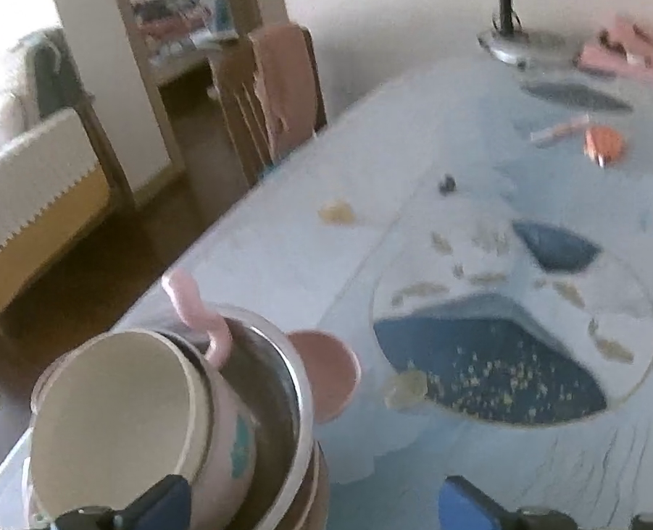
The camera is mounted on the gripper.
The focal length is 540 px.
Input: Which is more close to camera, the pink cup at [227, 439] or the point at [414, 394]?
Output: the pink cup at [227, 439]
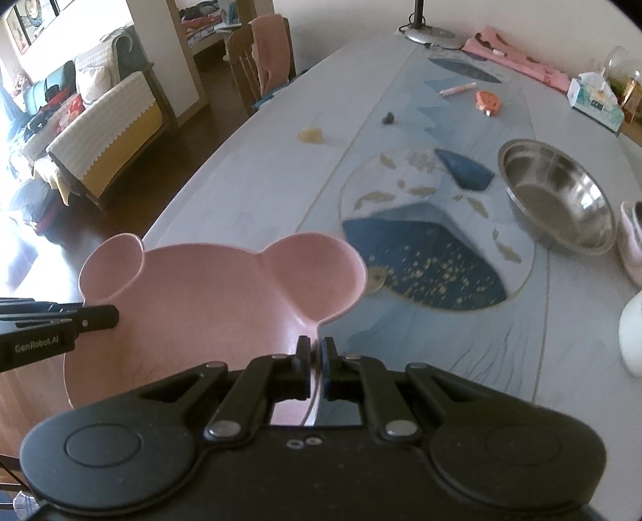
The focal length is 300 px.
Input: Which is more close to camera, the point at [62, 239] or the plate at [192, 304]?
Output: the plate at [192, 304]
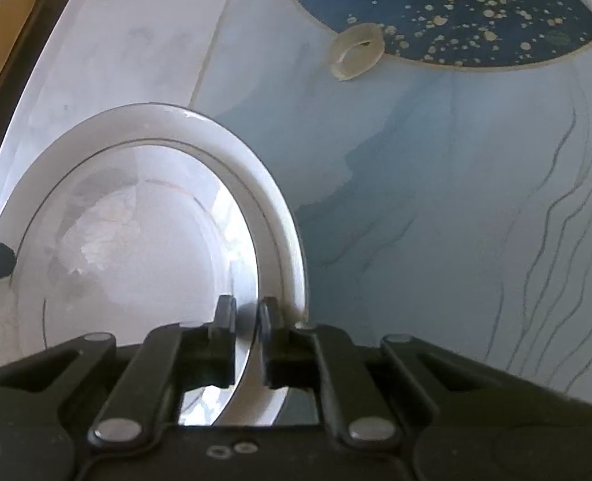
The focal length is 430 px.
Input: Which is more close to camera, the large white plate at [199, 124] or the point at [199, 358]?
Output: the point at [199, 358]
